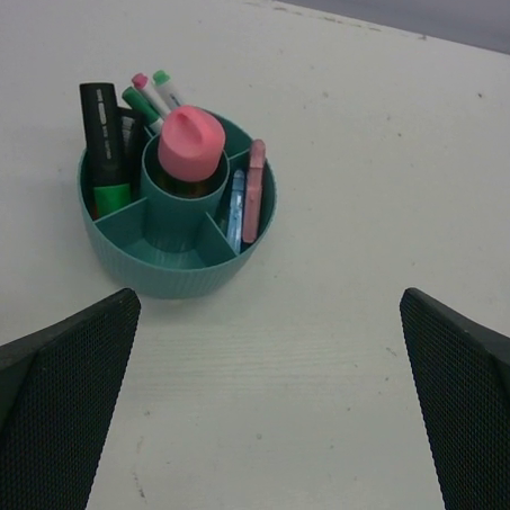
If x-coordinates increased from the right edge toward the left edge, would the pink stubby tube at (191, 143) have a higher x-coordinate than the green highlighter at (101, 139)?
No.
If the green highlighter at (101, 139) and the pink stubby tube at (191, 143) traded places in a tray, with the green highlighter at (101, 139) moving to where the pink stubby tube at (191, 143) is, which way in the image would the green highlighter at (101, 139) move, left or right?
Right.
Is the organiser at (178, 253) more or less of a hazard to an arm working on the right side of the view than to one on the left?
Less.
